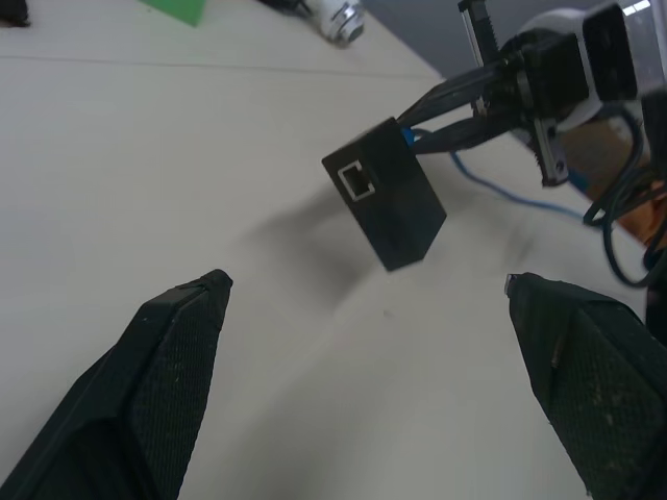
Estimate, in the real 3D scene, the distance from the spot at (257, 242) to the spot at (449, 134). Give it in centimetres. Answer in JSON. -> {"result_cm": 12.5}
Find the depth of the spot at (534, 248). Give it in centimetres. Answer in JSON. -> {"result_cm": 38.5}
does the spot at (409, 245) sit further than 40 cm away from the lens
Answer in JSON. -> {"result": false}
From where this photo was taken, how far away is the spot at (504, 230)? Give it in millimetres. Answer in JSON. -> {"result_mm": 379}
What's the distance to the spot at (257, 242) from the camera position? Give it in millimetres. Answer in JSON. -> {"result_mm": 213}
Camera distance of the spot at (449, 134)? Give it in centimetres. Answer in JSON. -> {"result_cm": 23.7}
